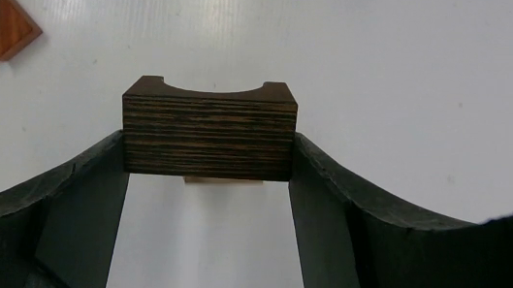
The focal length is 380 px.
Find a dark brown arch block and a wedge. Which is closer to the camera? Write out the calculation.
Dark brown arch block: at (209, 128), depth ≈ 13.6 cm
Wedge: at (14, 26), depth ≈ 31.1 cm
Comparison: 13.6 < 31.1
Closer to the camera: dark brown arch block
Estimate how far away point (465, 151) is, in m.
0.41
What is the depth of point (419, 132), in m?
0.40
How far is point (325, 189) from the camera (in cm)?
9.2
